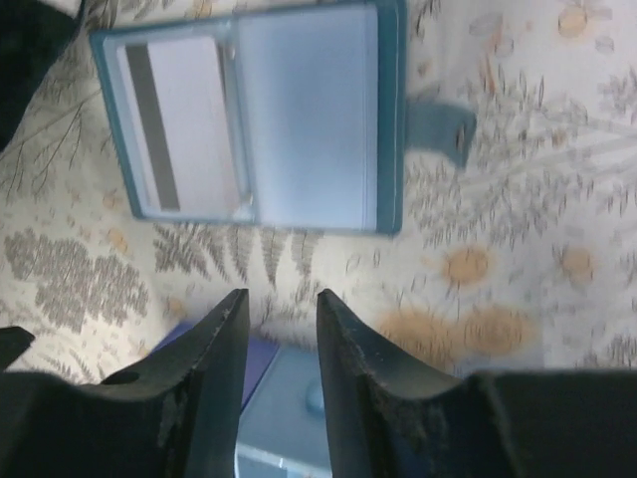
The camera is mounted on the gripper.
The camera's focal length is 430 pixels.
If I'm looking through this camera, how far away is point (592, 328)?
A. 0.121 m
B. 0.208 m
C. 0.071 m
B. 0.208 m
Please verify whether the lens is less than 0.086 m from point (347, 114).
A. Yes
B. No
B. No
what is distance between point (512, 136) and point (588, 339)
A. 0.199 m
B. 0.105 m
B. 0.105 m
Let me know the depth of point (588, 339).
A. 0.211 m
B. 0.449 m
A. 0.211 m
